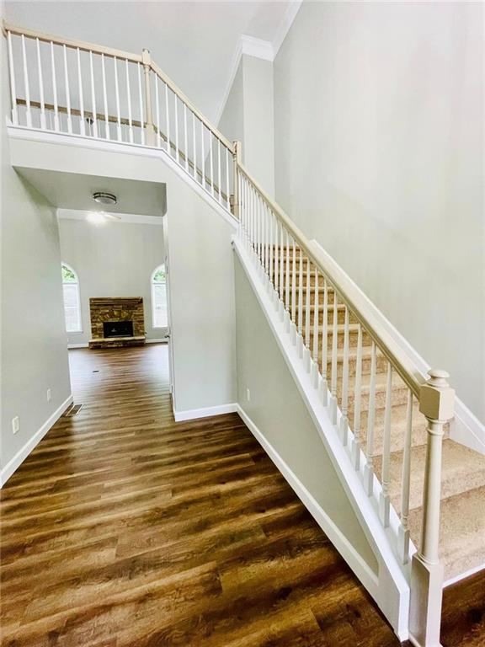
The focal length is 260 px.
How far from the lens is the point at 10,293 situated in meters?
2.32

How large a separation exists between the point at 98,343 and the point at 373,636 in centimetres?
852

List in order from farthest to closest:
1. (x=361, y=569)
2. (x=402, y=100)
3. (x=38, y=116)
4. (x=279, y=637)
(x=38, y=116)
(x=402, y=100)
(x=361, y=569)
(x=279, y=637)

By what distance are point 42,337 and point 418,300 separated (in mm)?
3730

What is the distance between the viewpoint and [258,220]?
258 cm

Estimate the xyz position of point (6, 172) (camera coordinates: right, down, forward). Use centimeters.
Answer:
(-206, -132, 229)

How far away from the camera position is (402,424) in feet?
5.94

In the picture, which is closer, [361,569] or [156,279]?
[361,569]

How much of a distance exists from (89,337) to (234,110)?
7.28m

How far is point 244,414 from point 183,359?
95cm

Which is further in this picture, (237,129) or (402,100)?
(237,129)

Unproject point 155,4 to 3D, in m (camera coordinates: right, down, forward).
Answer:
(-1.14, -4.18, 3.43)

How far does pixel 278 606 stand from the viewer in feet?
4.00

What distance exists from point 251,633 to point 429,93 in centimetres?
341

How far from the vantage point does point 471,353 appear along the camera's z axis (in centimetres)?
180

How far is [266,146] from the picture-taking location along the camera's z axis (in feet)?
13.9

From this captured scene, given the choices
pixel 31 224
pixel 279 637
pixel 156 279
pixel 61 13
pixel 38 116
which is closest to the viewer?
pixel 279 637

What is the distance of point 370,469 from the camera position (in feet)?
4.28

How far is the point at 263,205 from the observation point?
246 cm

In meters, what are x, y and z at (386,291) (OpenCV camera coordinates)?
(1.32, -0.29, 2.40)

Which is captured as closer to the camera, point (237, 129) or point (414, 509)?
point (414, 509)

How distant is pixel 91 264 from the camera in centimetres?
823

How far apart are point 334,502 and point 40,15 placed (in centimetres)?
641
